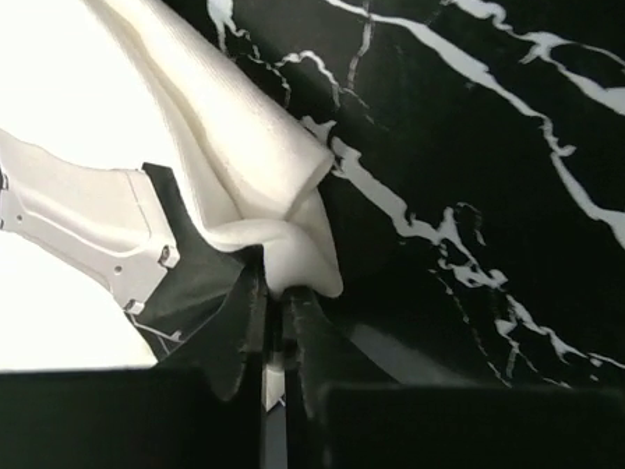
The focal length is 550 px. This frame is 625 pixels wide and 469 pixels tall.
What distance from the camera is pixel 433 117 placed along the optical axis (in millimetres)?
113

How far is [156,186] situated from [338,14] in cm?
6.6

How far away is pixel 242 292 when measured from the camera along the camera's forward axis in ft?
0.41

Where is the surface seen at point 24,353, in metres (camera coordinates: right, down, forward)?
(-0.128, 0.053, 0.236)

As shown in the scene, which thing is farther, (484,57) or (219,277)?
(219,277)

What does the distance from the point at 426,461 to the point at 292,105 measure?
108 millimetres

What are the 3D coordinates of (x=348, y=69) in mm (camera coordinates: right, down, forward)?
(8, -37, 122)

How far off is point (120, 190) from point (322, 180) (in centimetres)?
6.2

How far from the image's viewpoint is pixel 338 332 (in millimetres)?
101

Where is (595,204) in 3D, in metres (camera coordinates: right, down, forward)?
(0.050, -0.005, 0.099)

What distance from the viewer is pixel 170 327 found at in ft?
0.52

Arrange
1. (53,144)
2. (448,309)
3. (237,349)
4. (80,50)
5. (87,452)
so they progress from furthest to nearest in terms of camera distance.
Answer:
(53,144) → (80,50) → (448,309) → (237,349) → (87,452)

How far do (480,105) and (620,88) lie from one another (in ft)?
0.08

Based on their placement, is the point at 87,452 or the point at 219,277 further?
the point at 219,277

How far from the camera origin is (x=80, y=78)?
150 mm

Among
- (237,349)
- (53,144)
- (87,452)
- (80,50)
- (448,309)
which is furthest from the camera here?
(53,144)

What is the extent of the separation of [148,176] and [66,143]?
38 millimetres

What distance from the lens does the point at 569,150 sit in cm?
9.9

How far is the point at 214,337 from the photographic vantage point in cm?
9.7

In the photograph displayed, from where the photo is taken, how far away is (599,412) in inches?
1.35

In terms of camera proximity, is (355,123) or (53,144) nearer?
(355,123)

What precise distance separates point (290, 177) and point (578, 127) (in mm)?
58

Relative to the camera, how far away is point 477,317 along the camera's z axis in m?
0.12
